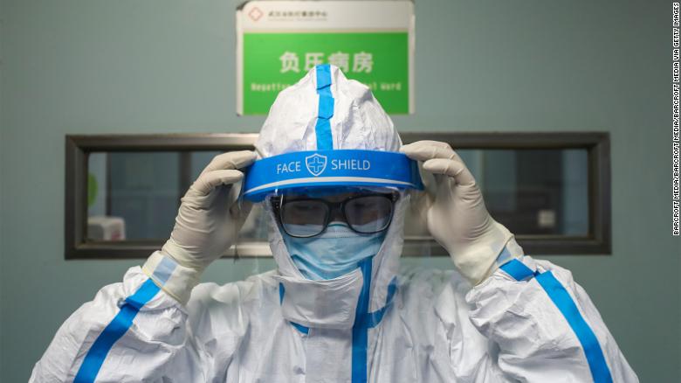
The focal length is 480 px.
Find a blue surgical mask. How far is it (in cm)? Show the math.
Position in the image: (332, 251)
Edges: (292, 258), (382, 242)
Span in pixels = sqrt((382 - 292)**2 + (258 - 242)**2) = 91 px
Real span ~ 11.0 cm
Depth = focal length * real span / span in pixels = 480 * 11.0 / 91 = 58.0 cm
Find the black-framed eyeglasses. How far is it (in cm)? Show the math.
Position in the image: (325, 210)
Edges: (275, 215), (394, 210)
Span in pixels = sqrt((394 - 275)**2 + (215 - 210)**2) = 119 px
Real span ~ 14.6 cm
Depth = focal length * real span / span in pixels = 480 * 14.6 / 119 = 58.9 cm
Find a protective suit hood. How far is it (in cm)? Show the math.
Position in the image: (333, 130)
Edges: (325, 65), (340, 327)
Span in pixels = sqrt((340 - 325)**2 + (327 - 65)**2) = 262 px
Real span ~ 31.7 cm
Depth = focal length * real span / span in pixels = 480 * 31.7 / 262 = 58.1 cm
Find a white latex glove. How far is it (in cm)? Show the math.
Position in the image: (202, 226)
Edges: (166, 290), (244, 150)
Span in pixels = sqrt((244 - 166)**2 + (290 - 150)**2) = 160 px
Real span ~ 20.3 cm
Depth = focal length * real span / span in pixels = 480 * 20.3 / 160 = 60.9 cm
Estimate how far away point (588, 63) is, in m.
0.799
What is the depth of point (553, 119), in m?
0.799
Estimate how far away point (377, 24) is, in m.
0.795
